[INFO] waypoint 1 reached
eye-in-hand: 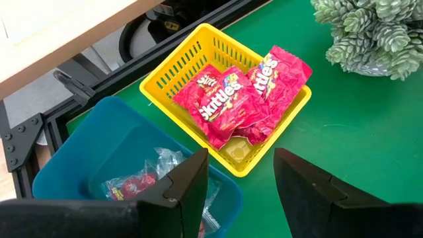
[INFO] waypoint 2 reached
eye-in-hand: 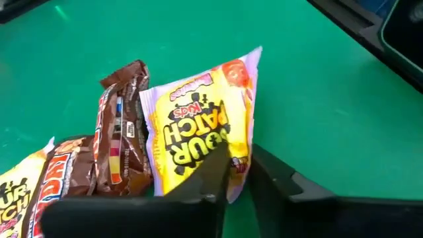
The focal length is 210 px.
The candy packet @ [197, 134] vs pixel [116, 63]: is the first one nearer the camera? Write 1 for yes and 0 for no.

1

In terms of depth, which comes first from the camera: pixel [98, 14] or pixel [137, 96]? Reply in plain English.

Pixel [137, 96] is closer to the camera.

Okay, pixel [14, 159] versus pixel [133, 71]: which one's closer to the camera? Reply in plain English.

Pixel [133, 71] is in front.

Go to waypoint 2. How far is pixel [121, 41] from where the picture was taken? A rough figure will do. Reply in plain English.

Roughly 0.22 m from the viewpoint.

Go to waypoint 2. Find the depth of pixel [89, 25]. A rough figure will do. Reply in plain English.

I'd say 0.26 m.

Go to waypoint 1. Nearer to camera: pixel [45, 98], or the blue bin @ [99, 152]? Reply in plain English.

Pretty sure it's the blue bin @ [99, 152].

